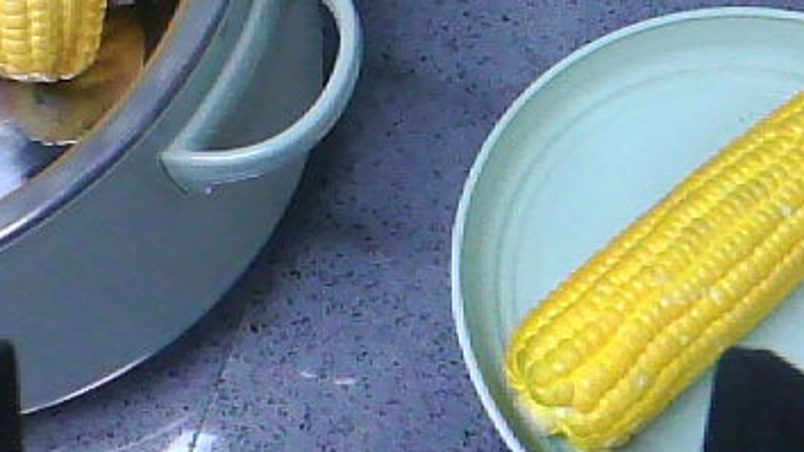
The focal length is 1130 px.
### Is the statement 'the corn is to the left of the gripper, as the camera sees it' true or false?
false

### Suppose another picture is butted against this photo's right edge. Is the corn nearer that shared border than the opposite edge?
yes

